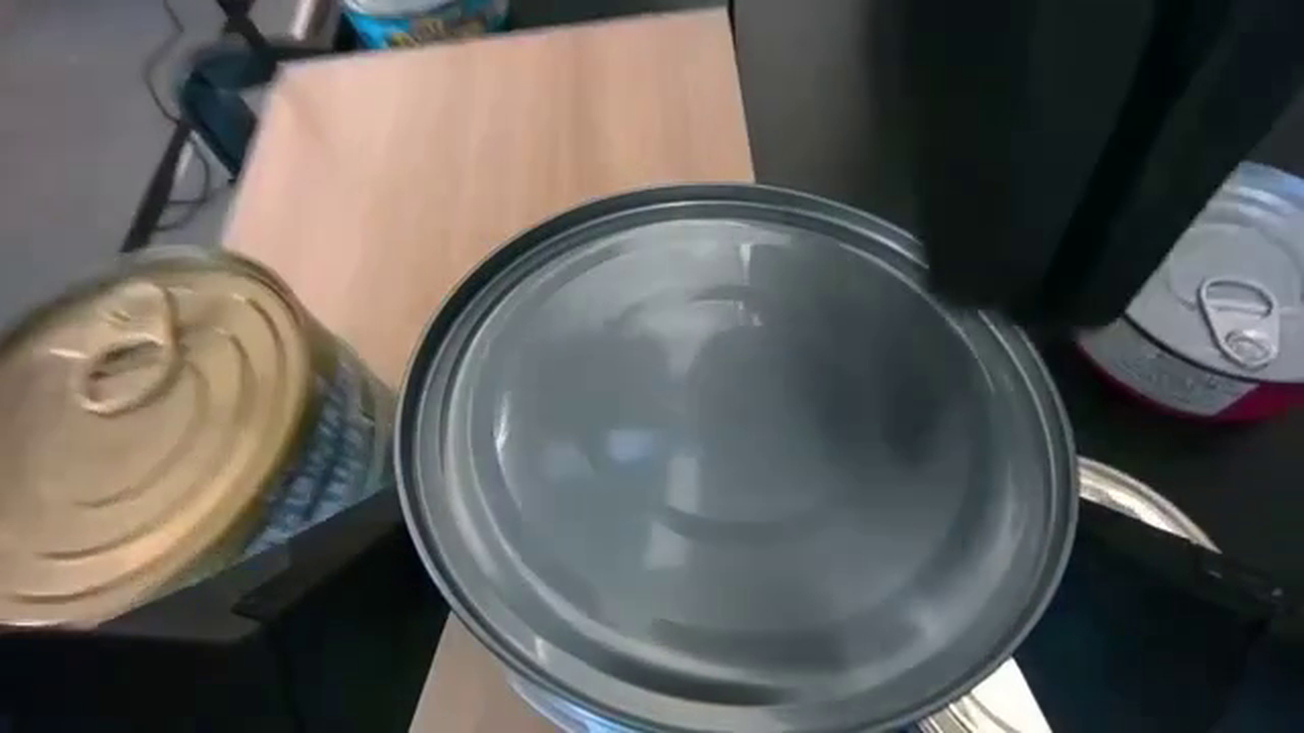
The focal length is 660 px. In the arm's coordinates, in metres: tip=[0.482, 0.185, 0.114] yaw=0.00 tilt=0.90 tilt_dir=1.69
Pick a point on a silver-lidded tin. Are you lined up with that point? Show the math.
Silver-lidded tin: at (738, 448)
Where the gripper would land if lowered straight down: (718, 487)
Gap right in the image ~ 0.004 m
Gap up in the image ~ -0.005 m, after correcting for the viewing angle (in raw pixels, the point is above the landing spot)
Image right, in the arm's axes = (cos(yaw), sin(yaw)) = (cos(0.00), sin(0.00)) = (1.000, 0.000)
Image up, in the arm's axes = (-sin(yaw), cos(yaw)) = (0.000, 1.000)
Move = gap right * image right + gap up * image up = 0.004 * (1.000, 0.000) + (-0.005) * (0.000, 1.000) = (0.004, -0.005) m
Target = tip + move = (0.482, 0.185) + (0.004, -0.005) = (0.486, 0.180) m
Length of the move = sqrt(0.004**2 + (-0.005)**2) = 0.006 m
Lined up (within 0.02 m)? 0.006 < 0.02, so yes
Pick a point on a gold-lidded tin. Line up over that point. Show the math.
Gold-lidded tin: at (141, 440)
Where the gripper would land if lowered straight down: (718, 487)
Gap right in the image ~ -0.108 m
Gap up in the image ~ 0.012 m
Image right, in the arm's axes = (cos(yaw), sin(yaw)) = (cos(0.00), sin(0.00)) = (1.000, 0.000)
Image up, in the arm's axes = (-sin(yaw), cos(yaw)) = (0.000, 1.000)
Move = gap right * image right + gap up * image up = -0.108 * (1.000, 0.000) + 0.012 * (0.000, 1.000) = (-0.108, 0.012) m
Target = tip + move = (0.482, 0.185) + (-0.108, 0.012) = (0.374, 0.197) m
Length of the move = sqrt((-0.108)**2 + 0.012**2) = 0.109 m
Already lined up (within 0.02 m)? 0.109 >= 0.02, so no
